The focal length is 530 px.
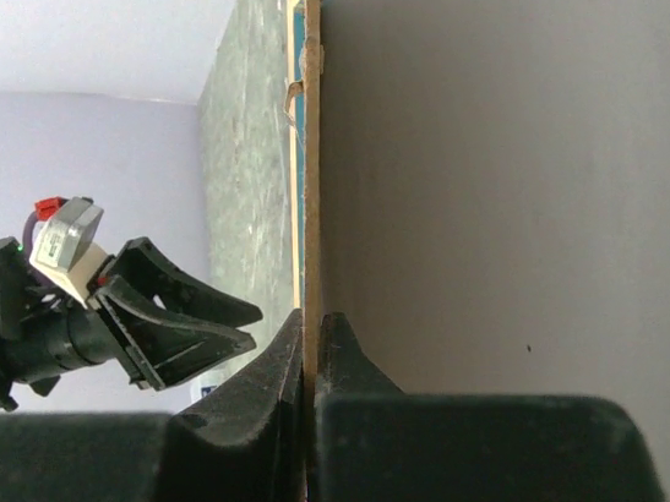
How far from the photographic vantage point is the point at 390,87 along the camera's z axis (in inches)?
11.80

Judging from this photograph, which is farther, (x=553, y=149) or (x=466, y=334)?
(x=466, y=334)

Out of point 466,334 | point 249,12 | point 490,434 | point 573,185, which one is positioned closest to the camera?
point 490,434

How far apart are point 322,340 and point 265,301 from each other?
1.565 ft

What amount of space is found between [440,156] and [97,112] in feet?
2.694

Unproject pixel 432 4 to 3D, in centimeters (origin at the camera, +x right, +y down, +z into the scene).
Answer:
(4.7, -11.9, 25.5)

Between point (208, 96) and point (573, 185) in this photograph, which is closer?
point (573, 185)

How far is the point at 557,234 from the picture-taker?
7.52 inches

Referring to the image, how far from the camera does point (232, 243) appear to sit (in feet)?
2.429

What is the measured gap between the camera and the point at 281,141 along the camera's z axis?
0.499 m

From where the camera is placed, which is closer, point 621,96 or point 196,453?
point 196,453

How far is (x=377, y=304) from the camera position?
1.078ft

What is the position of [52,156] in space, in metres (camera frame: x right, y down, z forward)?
(-0.465, -0.156, 0.876)

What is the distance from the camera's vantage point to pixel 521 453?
1.26 inches

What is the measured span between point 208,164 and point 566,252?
2.491 feet

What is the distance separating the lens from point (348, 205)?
36.4 cm

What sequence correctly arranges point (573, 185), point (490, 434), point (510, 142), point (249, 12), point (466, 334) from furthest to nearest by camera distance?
point (249, 12)
point (466, 334)
point (510, 142)
point (573, 185)
point (490, 434)

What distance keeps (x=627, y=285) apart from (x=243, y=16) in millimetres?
556

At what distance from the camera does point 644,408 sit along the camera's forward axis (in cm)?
16.2

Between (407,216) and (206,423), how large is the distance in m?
0.232

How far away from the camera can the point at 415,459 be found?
0.032 metres

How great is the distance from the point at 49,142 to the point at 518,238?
0.878 meters

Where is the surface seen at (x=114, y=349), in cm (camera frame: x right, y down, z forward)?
(-17.2, 7.7, 41.6)
